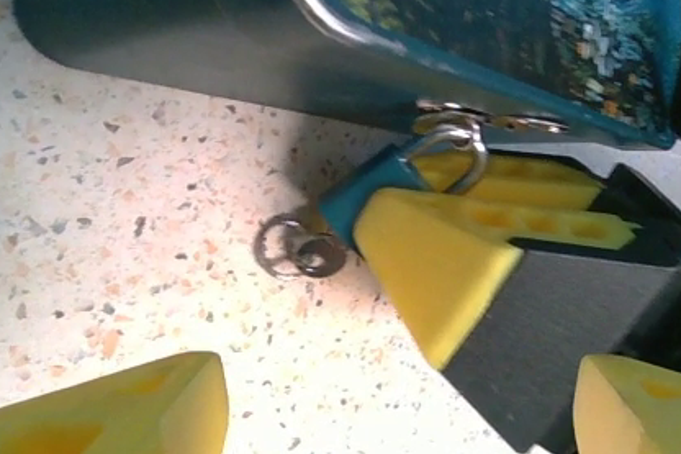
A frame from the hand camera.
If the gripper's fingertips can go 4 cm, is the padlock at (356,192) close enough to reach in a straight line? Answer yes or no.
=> no
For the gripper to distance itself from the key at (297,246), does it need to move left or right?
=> right
